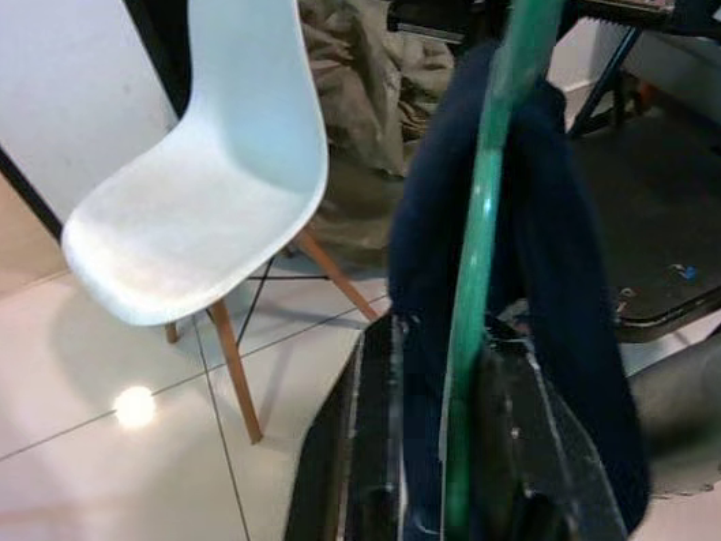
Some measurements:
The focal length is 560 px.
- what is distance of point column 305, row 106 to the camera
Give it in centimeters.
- 87.9 centimeters
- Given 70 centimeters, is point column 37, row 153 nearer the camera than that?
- no
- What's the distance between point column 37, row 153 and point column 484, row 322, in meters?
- 1.198 meters
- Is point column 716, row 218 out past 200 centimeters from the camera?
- no
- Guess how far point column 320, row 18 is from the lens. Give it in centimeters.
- 108.3 centimeters
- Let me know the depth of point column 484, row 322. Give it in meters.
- 0.093 meters
